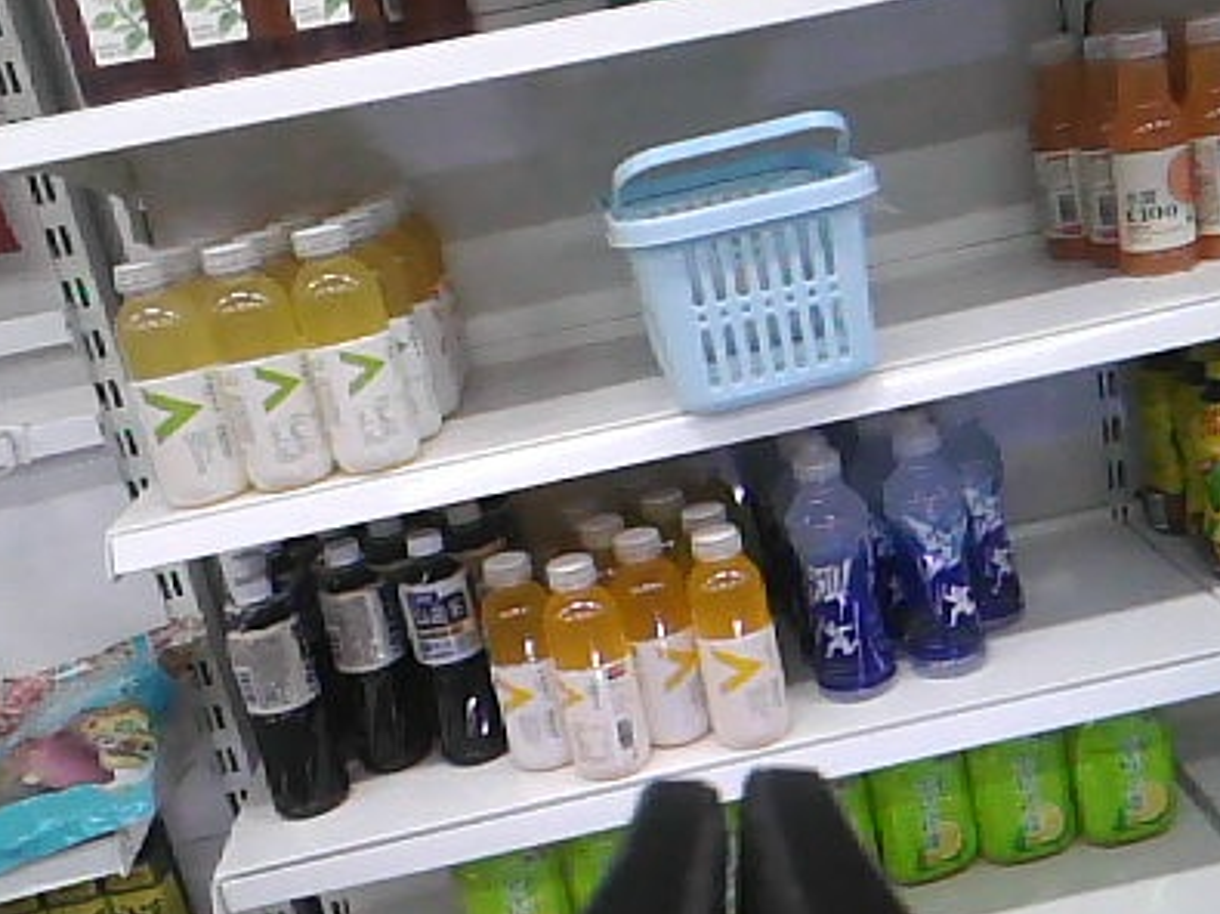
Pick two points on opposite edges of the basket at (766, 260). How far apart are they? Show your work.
Actual span: about 16.9 cm
Edges: (640, 290), (865, 237)
Span in the image = sqrt((865 - 640)^2 + (290 - 237)^2) = 231 px
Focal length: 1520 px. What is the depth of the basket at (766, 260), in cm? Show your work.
Distance = focal length * actual span / span in the image = 1520 * 16.9 / 231 = 111.2 cm
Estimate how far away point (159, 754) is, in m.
1.293
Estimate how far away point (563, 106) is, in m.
1.433
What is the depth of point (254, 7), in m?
1.084
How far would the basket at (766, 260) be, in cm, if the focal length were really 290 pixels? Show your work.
Distance = focal length * actual span / span in the image = 290 * 16.9 / 231 = 21.2 cm
